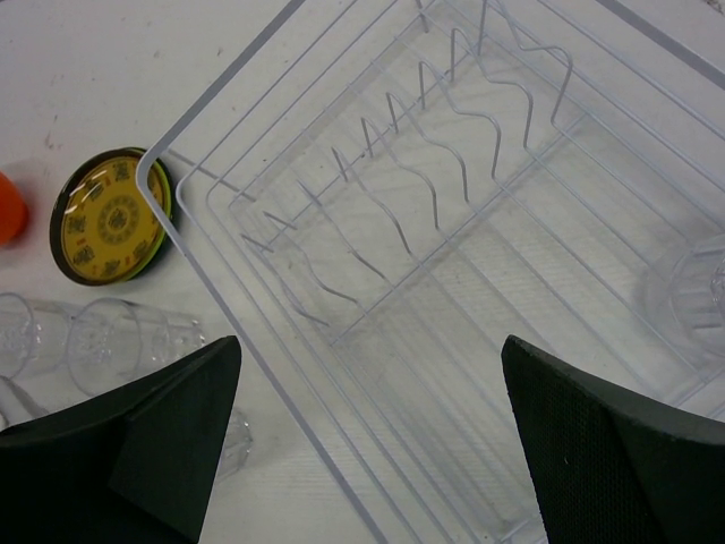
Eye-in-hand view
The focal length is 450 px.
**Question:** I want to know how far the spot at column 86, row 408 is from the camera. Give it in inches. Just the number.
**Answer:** 3.4

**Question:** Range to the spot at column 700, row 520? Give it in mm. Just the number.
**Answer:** 61

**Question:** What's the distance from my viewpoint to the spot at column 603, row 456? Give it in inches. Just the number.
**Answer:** 3.4

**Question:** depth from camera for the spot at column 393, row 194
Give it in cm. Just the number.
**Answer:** 39.7

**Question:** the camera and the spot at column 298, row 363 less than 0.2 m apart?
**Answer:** No.

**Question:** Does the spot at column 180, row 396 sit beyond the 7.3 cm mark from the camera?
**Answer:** Yes.

